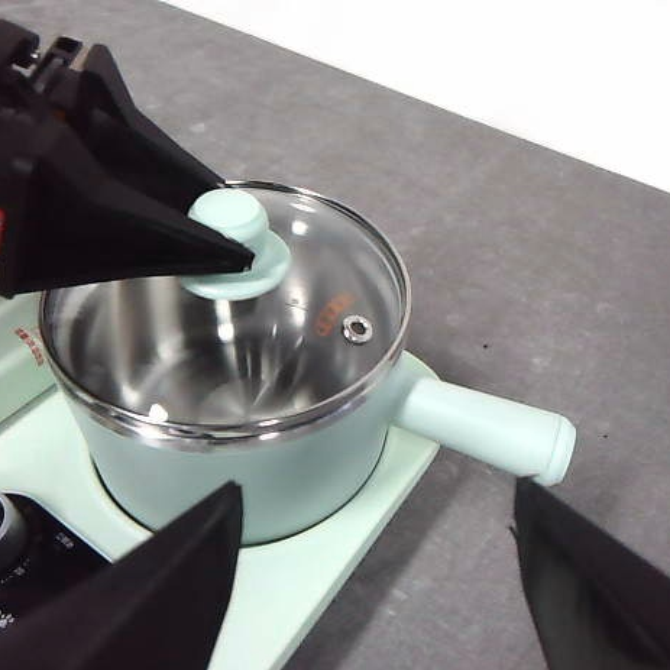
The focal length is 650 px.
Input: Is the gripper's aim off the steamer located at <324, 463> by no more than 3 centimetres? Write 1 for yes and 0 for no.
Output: 0
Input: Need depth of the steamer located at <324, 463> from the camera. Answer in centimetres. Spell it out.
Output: twenty-eight centimetres
